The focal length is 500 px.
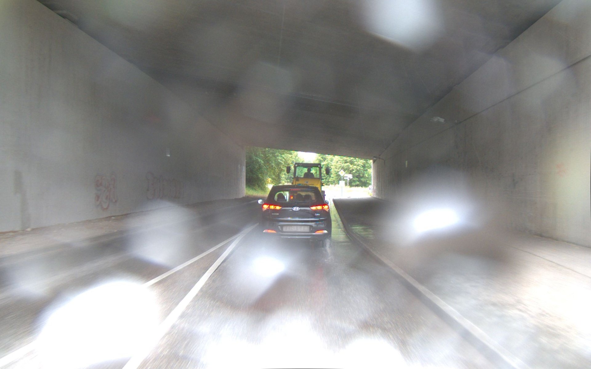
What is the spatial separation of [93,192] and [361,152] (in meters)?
38.3

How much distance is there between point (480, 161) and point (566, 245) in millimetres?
7846

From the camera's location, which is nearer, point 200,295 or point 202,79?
point 200,295

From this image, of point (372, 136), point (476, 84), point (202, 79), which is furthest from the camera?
point (372, 136)

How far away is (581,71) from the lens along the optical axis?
1117cm

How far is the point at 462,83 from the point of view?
20.8m

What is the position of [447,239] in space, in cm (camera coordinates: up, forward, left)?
(-138, 1239, -367)

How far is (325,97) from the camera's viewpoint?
28.5 m

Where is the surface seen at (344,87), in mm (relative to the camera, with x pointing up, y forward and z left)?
(4593, 25341, -2265)

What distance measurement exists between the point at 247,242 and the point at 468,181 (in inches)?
431

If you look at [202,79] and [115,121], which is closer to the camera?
[115,121]

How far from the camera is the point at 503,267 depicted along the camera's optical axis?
27.2 ft

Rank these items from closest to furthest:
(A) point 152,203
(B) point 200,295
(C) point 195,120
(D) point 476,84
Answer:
(B) point 200,295
(D) point 476,84
(A) point 152,203
(C) point 195,120

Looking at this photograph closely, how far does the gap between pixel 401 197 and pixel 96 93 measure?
80.8 feet

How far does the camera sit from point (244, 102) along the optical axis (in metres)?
30.9

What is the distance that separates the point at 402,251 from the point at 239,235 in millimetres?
5593

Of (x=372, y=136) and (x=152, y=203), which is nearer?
(x=152, y=203)

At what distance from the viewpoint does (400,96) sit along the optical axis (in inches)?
1064

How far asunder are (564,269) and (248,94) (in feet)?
80.1

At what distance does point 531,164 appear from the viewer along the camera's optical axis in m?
13.9

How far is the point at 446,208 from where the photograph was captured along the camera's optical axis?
77.4 feet

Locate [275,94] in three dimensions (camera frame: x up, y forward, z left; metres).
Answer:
(5.03, 30.18, 1.54)

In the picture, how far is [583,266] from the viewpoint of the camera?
27.1 feet
